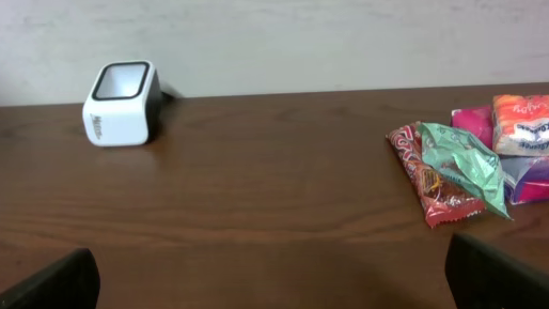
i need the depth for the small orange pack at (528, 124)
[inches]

Approximately 13.0 in.

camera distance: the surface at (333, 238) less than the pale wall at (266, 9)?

Yes.

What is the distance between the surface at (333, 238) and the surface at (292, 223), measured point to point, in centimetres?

4.3 cm or so.

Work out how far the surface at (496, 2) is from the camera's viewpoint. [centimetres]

Close to 53.8 cm.

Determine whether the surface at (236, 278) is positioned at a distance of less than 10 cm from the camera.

No.

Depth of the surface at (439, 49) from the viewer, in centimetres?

Somewhere near 57.6 cm.

